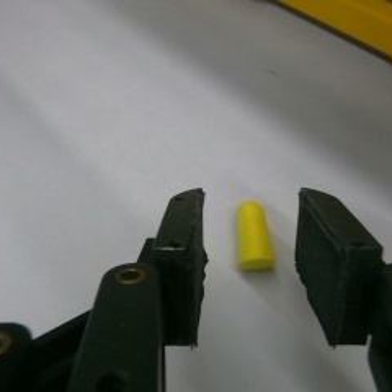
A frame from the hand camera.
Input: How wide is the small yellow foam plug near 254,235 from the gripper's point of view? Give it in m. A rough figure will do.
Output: 0.01 metres
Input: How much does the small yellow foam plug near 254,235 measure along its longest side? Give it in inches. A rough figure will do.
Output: 1 inch
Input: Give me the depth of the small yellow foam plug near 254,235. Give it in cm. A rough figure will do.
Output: 12 centimetres
